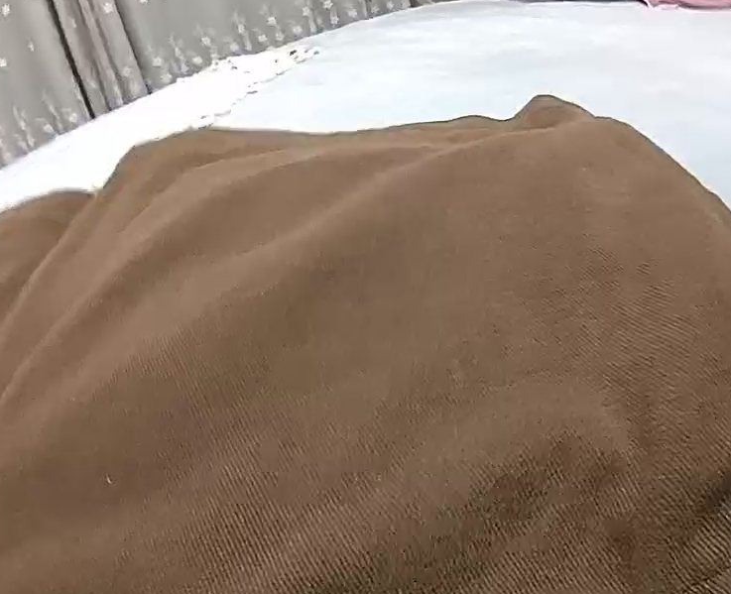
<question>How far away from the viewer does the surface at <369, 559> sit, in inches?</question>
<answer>roughly 4.2 in</answer>
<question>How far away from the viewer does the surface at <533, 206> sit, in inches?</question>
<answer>roughly 6.6 in</answer>
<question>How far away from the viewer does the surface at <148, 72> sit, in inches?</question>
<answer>roughly 76.0 in</answer>
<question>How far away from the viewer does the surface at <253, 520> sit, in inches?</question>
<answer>roughly 4.7 in</answer>
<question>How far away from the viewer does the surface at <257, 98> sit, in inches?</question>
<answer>roughly 28.5 in</answer>
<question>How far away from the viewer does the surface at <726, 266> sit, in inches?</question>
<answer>roughly 5.4 in</answer>
